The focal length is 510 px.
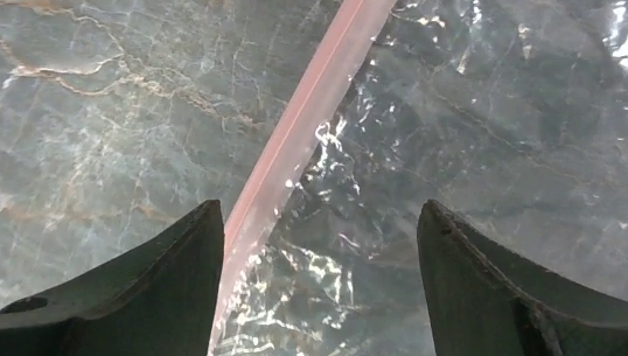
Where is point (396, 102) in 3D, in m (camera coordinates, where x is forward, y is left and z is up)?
(0.188, -0.031, 0.029)

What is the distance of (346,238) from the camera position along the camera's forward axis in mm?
196

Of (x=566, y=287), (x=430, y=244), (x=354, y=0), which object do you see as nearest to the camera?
(x=566, y=287)

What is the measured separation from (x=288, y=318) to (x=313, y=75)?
0.095 m

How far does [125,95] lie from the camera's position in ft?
0.615

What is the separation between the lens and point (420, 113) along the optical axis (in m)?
0.189

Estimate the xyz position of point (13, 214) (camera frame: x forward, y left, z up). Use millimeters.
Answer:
(194, 114, -14)

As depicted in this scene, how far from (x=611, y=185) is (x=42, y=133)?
218 millimetres

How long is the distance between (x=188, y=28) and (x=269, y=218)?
7.7cm

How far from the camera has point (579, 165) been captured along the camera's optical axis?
19.2 centimetres

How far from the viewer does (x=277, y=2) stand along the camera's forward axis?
0.183 m

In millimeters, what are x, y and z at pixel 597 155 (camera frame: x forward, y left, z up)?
(192, -110, 9)

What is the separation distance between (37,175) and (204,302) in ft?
0.351

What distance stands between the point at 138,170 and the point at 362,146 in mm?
85

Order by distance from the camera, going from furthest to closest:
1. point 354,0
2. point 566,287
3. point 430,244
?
point 354,0, point 430,244, point 566,287

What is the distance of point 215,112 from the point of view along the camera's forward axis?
18.9 cm

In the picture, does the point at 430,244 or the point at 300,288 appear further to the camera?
the point at 300,288

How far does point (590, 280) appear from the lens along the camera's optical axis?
0.199 meters

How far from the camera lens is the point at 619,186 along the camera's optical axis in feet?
0.636

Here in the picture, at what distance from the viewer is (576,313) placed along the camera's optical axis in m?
0.070

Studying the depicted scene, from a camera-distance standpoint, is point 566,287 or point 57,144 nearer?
point 566,287

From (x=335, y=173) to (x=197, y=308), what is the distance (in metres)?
0.088

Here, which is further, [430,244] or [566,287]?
[430,244]
